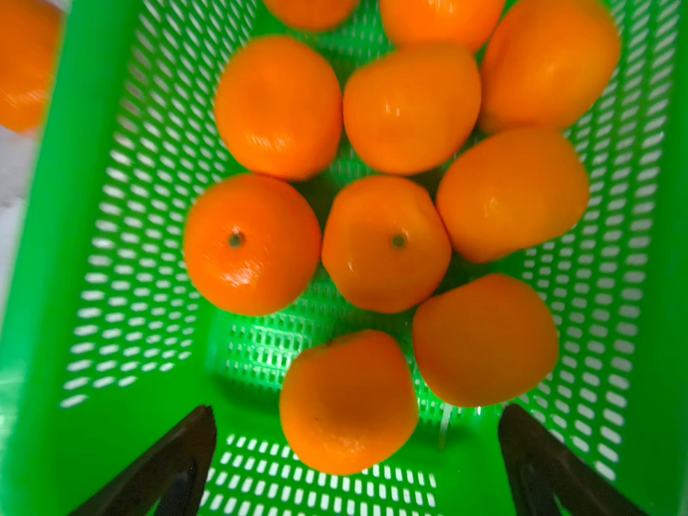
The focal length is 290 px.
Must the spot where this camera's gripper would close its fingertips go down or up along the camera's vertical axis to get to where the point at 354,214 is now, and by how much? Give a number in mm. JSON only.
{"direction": "up", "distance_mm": 71}

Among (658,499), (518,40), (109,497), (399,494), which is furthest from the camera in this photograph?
(399,494)

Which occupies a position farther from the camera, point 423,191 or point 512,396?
point 423,191

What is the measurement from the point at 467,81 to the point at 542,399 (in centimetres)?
16.5

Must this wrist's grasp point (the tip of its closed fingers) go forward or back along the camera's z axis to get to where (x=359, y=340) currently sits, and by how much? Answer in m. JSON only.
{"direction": "forward", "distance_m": 0.065}

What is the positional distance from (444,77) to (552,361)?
139mm

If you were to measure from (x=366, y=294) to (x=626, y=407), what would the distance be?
121 mm

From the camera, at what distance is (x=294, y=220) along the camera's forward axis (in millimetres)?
158

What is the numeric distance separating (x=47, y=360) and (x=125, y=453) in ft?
0.201

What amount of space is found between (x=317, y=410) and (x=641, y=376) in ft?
0.459

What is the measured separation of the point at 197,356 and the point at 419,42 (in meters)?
0.231

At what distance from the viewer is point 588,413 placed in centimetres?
13.1

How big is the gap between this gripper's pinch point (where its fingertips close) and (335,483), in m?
0.107

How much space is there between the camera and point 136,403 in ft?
0.520

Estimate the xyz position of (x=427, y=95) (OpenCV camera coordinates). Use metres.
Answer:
(0.041, -0.074, 0.139)

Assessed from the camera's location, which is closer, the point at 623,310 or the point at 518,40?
the point at 623,310

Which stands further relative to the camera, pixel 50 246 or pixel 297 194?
pixel 297 194

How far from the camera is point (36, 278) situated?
118 millimetres

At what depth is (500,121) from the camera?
16.0 centimetres

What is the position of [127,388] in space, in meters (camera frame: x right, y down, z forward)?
(-0.111, 0.062, 0.154)

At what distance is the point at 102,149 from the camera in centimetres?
12.7

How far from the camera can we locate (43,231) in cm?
11.8

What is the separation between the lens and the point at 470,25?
0.159 metres

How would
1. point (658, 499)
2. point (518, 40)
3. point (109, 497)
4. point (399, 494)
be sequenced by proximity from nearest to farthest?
point (109, 497)
point (658, 499)
point (518, 40)
point (399, 494)

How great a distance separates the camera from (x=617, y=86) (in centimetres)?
14.2

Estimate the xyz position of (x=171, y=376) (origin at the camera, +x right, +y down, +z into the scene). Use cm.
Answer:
(-10.3, 6.7, 18.0)

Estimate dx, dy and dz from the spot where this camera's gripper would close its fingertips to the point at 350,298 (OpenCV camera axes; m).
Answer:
(-0.001, -0.029, 0.065)
